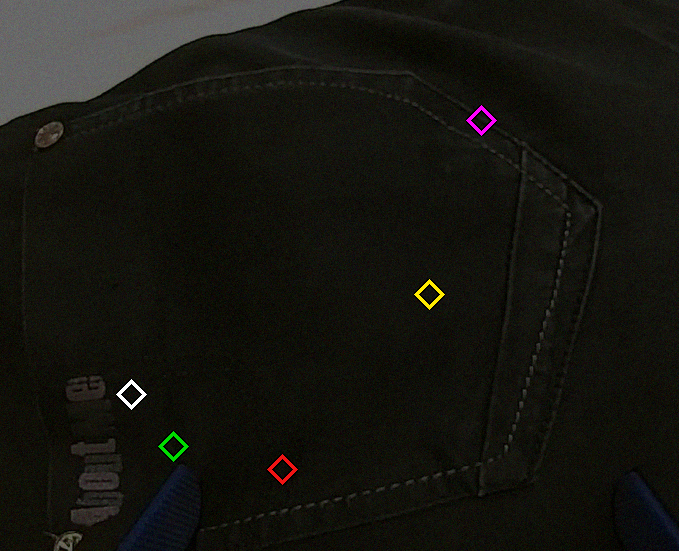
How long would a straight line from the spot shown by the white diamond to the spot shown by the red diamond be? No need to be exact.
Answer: approximately 0.05 m
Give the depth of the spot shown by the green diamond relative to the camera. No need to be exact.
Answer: approximately 0.13 m
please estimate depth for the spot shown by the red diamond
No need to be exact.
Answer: approximately 0.12 m
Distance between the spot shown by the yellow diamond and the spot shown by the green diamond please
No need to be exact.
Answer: approximately 0.08 m
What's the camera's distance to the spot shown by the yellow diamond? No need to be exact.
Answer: approximately 0.14 m
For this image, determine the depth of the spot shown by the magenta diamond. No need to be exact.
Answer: approximately 0.15 m
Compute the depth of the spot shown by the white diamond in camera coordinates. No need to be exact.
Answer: approximately 0.13 m
